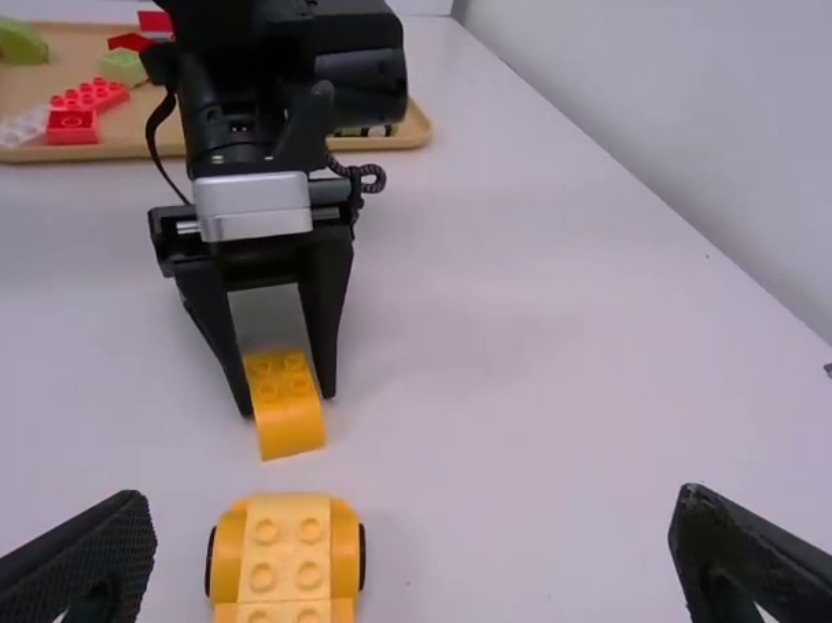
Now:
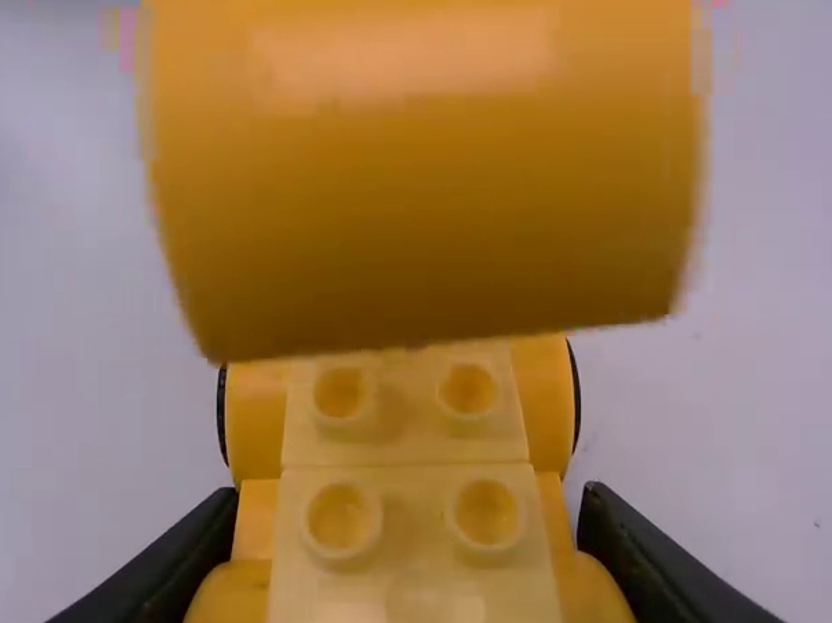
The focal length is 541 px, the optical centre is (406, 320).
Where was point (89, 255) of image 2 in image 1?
[60, 483]
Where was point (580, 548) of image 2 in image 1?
on the gripper
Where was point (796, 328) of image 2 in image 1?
[455, 443]
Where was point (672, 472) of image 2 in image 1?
[399, 532]
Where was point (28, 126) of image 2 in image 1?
out of view
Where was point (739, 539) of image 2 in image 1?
[428, 556]
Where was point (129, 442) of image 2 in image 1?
hidden
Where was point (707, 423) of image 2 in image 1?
[414, 503]
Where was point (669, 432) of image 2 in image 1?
[397, 513]
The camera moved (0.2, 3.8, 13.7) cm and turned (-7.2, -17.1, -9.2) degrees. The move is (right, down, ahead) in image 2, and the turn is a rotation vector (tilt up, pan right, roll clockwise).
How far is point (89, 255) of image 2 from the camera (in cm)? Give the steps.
In image 1: (60, 483)
Lens distortion: small
Corrected for the turn = (60, 483) rotated by (7.2, 17.1, 9.2) degrees = (248, 359)
Shift in x = 248 - 89 = 159 px
Pixels from centre = 248 - 406 = -158 px
Depth = (focal length · move right - pixels from centre · move ahead) / shift = (541 · 0.2 - (-158) · 13.7) / 159 = (108.2 - (-2164.6)) / 159 = 2272.8 / 159 = 14.3 cm
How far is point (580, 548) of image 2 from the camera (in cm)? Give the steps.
In image 1: it moves with the camera, so can't triangulate
Depth ≈ 7.6 cm
